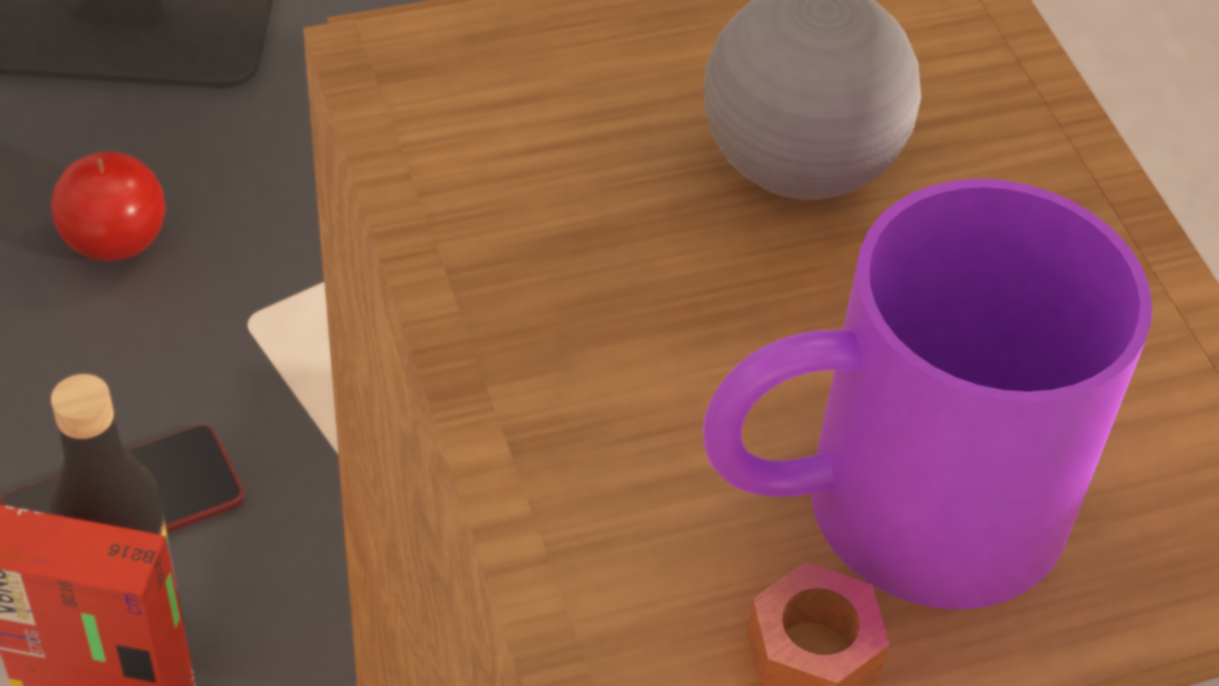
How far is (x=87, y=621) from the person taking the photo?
111.3 cm

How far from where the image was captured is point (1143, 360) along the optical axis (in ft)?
2.04

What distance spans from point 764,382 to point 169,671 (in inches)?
28.65

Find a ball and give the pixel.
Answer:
(811,94)

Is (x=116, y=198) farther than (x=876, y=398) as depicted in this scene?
Yes

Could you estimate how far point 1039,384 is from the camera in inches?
22.85

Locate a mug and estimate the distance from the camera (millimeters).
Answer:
[932,440], 511 millimeters

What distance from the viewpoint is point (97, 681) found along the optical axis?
1.16 m

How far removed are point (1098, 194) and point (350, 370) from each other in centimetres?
28.0

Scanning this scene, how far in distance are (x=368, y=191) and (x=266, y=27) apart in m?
1.01

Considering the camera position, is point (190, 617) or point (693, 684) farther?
point (190, 617)

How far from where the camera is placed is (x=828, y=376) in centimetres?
61.2

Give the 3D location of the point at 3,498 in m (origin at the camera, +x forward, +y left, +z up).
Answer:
(1.321, 0.386, -0.099)

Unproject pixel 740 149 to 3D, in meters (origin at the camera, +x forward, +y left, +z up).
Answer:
(0.626, -0.040, 0.058)

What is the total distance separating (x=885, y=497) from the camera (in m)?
0.54

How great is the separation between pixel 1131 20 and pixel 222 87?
171.1cm

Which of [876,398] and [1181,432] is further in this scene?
[1181,432]

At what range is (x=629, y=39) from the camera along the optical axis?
701mm

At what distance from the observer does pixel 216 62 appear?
1.58 m
